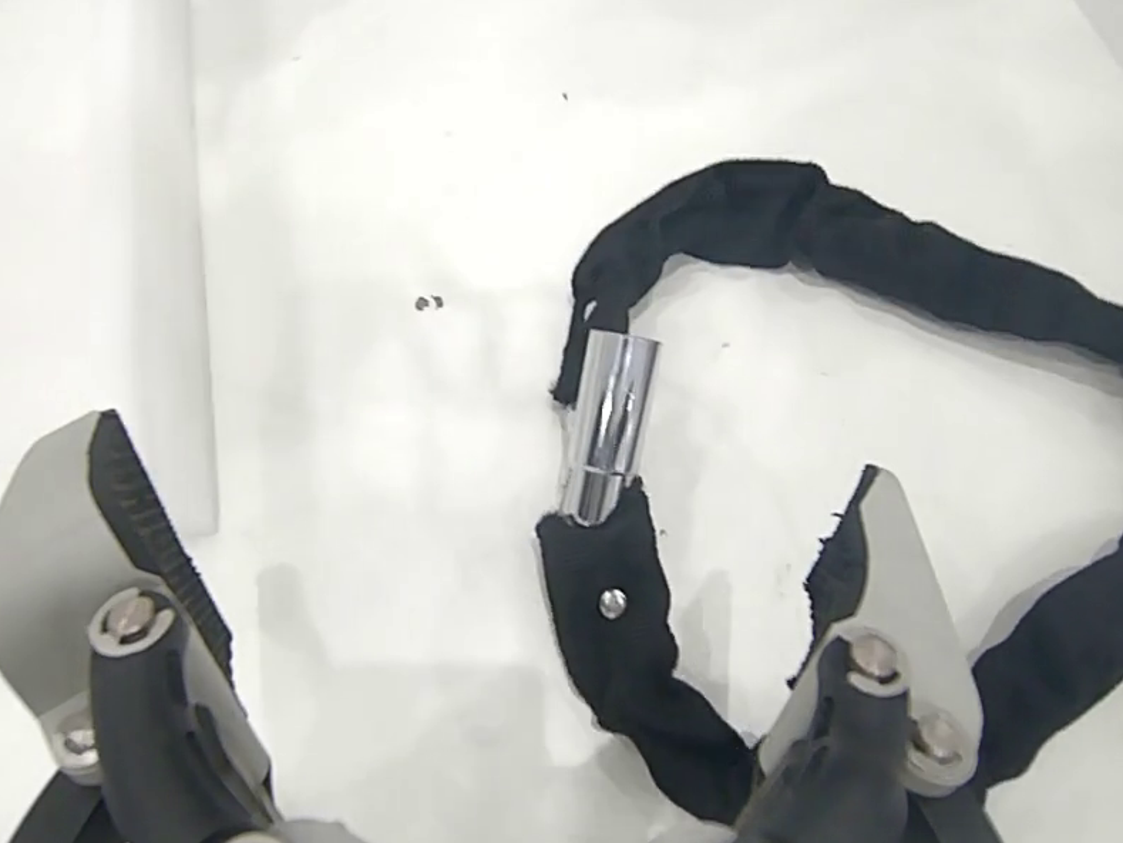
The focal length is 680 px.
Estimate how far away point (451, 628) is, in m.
0.184
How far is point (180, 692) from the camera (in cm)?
7.7
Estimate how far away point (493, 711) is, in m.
0.175
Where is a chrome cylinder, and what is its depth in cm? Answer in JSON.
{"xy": [605, 430], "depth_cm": 16.8}
